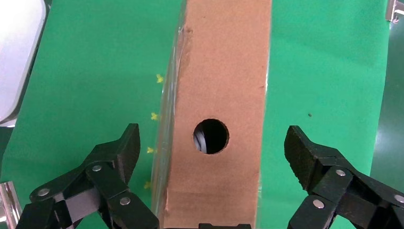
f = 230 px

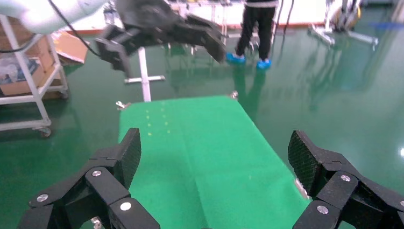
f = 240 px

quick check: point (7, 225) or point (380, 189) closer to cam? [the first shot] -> Point (380, 189).
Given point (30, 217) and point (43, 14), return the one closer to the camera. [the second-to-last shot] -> Point (30, 217).
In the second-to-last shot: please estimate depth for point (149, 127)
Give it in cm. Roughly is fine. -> 37 centimetres.
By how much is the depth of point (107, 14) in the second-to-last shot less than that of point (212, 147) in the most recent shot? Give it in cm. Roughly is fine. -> 57 centimetres.
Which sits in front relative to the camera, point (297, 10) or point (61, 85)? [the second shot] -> Point (61, 85).
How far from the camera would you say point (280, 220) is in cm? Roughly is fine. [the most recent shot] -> 65 centimetres.
